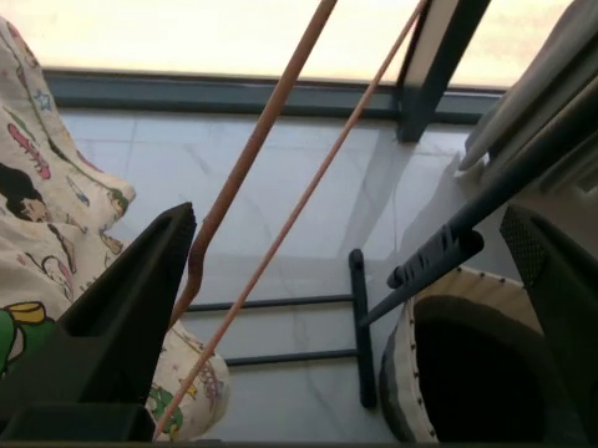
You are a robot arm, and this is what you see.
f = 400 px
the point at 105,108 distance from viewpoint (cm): 107
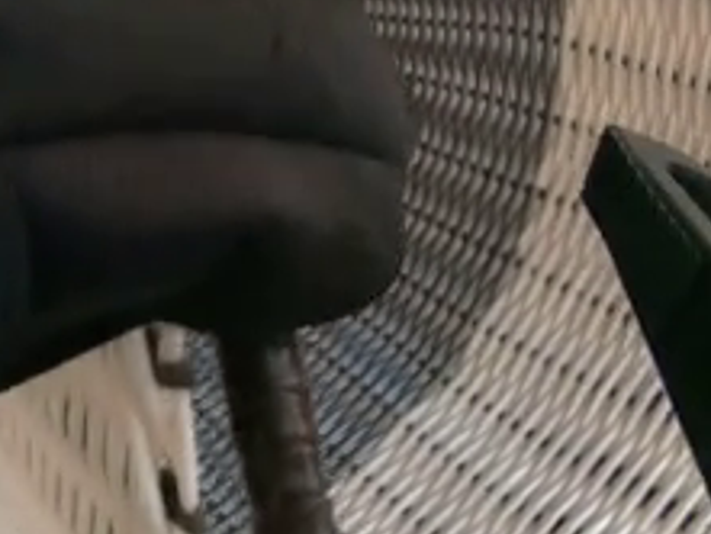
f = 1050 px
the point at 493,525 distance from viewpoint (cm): 46
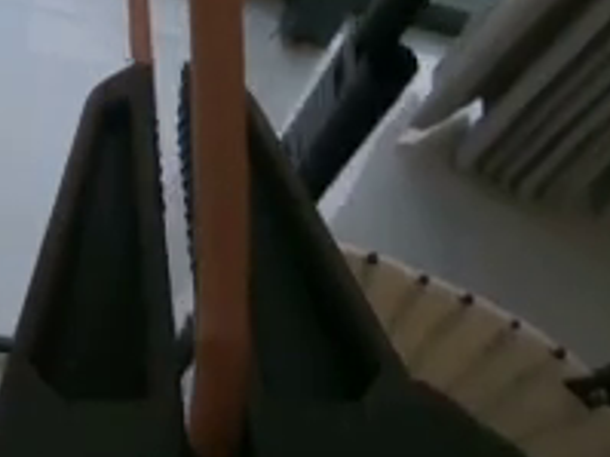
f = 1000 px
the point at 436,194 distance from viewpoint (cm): 126
